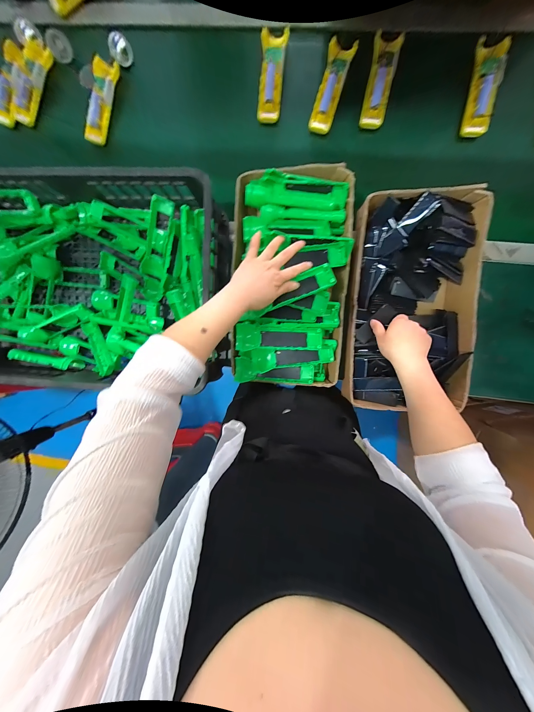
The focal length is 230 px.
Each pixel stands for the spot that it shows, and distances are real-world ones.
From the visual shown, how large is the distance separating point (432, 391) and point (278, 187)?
438mm

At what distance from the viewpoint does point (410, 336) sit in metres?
0.39

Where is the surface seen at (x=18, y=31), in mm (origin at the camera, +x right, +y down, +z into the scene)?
(-536, -699, 490)

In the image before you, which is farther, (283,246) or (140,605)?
(283,246)

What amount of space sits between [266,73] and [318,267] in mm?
441

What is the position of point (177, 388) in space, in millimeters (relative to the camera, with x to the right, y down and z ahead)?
(-110, 40, 280)

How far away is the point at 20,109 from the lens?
1.679 feet

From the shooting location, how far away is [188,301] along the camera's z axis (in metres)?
0.50

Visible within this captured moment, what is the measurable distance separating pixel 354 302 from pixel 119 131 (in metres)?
0.66

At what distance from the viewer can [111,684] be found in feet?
0.38

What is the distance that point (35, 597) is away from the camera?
135mm

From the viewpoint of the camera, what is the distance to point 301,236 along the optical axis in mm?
407

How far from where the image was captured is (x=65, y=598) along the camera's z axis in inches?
5.36

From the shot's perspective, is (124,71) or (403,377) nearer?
(403,377)

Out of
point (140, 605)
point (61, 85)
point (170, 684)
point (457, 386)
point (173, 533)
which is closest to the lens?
point (170, 684)

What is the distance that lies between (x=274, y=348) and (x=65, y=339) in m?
0.54

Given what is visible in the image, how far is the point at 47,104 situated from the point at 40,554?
886mm

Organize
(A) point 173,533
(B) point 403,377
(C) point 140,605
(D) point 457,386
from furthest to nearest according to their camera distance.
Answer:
1. (D) point 457,386
2. (B) point 403,377
3. (A) point 173,533
4. (C) point 140,605

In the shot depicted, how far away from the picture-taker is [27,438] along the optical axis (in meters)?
0.70

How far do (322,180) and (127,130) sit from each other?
475 mm

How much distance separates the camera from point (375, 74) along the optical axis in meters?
0.46

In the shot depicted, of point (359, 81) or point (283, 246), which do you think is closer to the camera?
point (283, 246)

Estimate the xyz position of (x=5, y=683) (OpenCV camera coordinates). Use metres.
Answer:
(-0.126, 0.159, 0.110)
